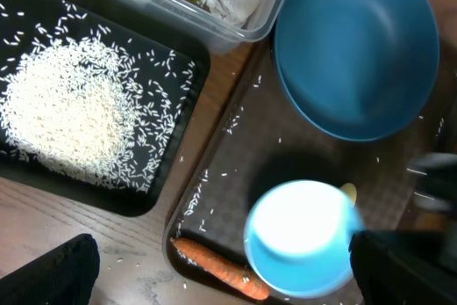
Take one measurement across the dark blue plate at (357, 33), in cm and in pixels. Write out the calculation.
True size: about 18.3 cm
Opposite edges: (277, 65), (438, 65)
Apparent size = 438 - 277 = 161 px
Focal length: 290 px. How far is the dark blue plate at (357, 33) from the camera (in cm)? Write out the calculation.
Depth = focal length * true size / apparent size = 290 * 18.3 / 161 = 33.0 cm
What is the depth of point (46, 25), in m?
0.285
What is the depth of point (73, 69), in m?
0.292
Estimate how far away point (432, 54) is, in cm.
32.5
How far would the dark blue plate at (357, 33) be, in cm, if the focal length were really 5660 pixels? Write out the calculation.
Depth = focal length * true size / apparent size = 5660 * 18.3 / 161 = 643.3 cm
